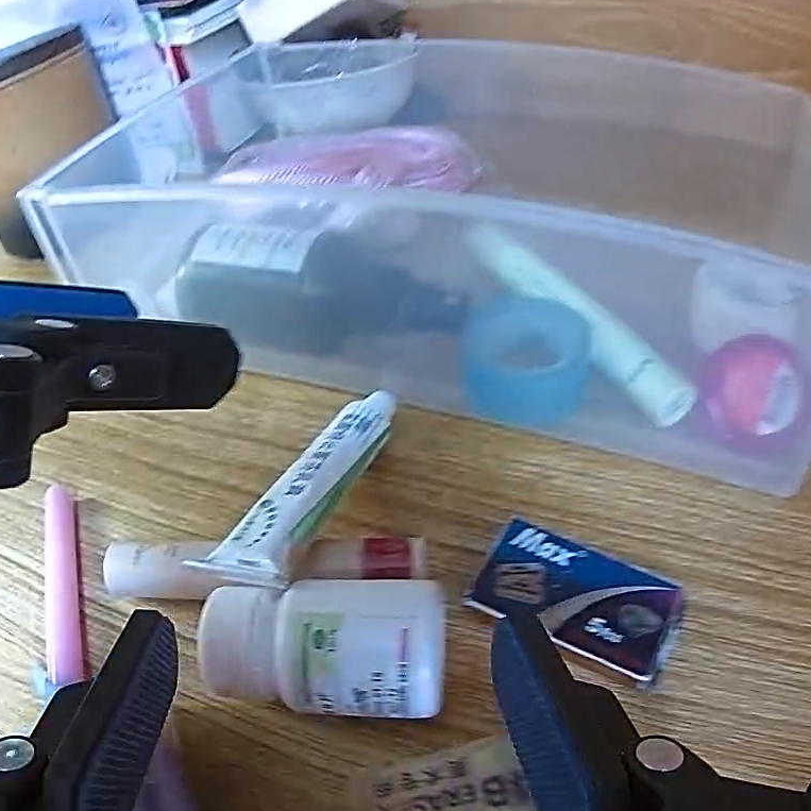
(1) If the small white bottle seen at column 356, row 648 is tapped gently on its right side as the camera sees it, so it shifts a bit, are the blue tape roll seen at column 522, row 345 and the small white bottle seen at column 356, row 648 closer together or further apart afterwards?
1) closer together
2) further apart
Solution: 2
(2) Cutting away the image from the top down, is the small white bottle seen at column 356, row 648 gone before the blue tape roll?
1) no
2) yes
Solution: 1
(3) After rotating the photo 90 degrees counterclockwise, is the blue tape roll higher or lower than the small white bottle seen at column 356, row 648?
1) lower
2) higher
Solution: 2
